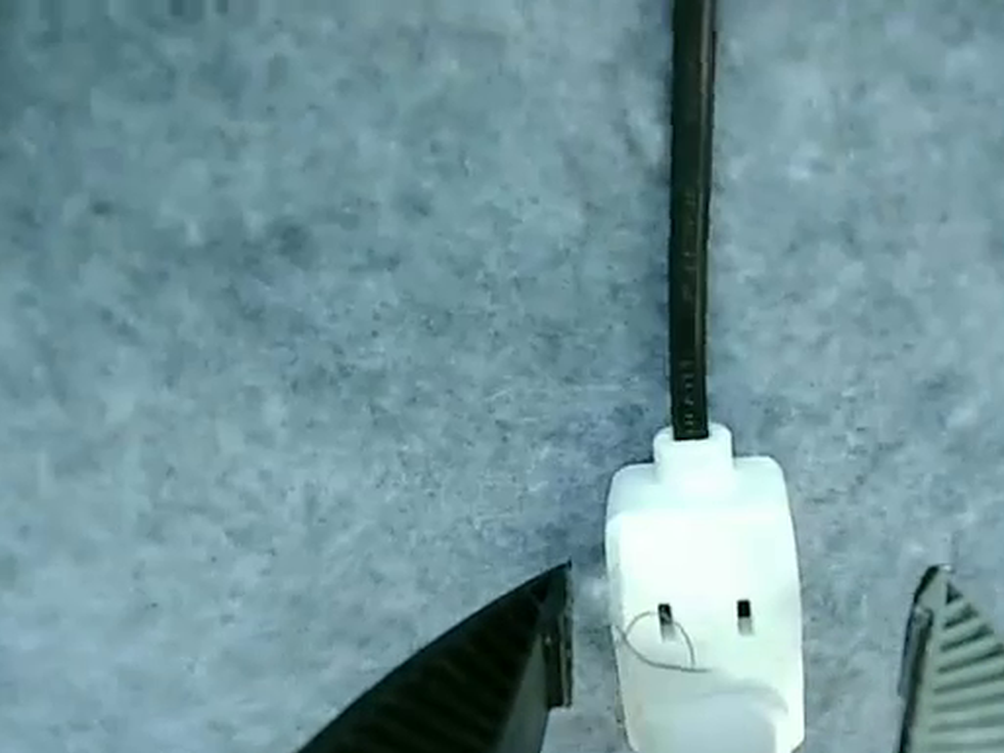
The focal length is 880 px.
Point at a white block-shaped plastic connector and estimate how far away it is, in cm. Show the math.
Pixel: (699, 519)
Endpoints: (612, 608), (799, 594)
Size in the image = √((799 - 612)² + (608 - 594)²) = 188 px
Physical size ≈ 2.6 cm
Depth = focal length · physical size / size in the image = 880 · 2.6 / 188 = 12.2 cm
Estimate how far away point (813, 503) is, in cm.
14.3
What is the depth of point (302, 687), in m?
0.167
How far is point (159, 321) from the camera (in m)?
0.131
